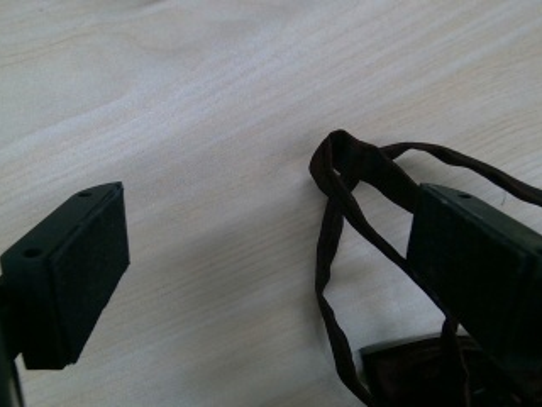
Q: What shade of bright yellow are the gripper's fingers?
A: They aren't yellow; they're black.
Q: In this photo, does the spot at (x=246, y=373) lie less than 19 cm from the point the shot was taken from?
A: yes
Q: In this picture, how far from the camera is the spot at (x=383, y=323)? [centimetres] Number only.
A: 14.0
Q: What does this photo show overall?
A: A pale surface with wood grain is seen from above, with a dark gripper finger on each side of the view. A long, dark, thin strap loops across the right half. Part of a dark object shows at the bottom right.
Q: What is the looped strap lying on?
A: It is lying on a light surface with wood grain.
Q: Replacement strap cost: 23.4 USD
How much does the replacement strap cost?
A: The replacement strap costs 23.4 USD.
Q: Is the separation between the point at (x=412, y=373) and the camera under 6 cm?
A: no
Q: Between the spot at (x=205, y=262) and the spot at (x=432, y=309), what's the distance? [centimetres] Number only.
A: 8.7
